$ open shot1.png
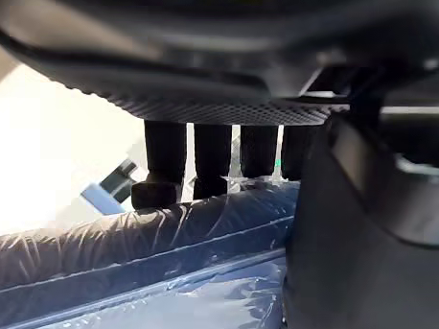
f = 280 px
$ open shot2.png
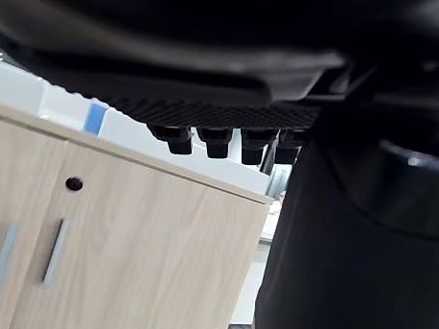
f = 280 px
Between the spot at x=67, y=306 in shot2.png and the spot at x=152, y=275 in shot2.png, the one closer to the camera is the spot at x=67, y=306 in shot2.png.
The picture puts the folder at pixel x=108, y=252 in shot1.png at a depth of 7.5 cm.
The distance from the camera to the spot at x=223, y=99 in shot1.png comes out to 6.3 cm.
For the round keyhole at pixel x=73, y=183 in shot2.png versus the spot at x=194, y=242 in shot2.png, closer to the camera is the round keyhole at pixel x=73, y=183 in shot2.png.
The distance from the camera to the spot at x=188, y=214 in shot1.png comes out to 8.4 cm.
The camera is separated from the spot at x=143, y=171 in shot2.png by 47.1 cm.
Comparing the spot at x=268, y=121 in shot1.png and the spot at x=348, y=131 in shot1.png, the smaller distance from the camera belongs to the spot at x=348, y=131 in shot1.png.
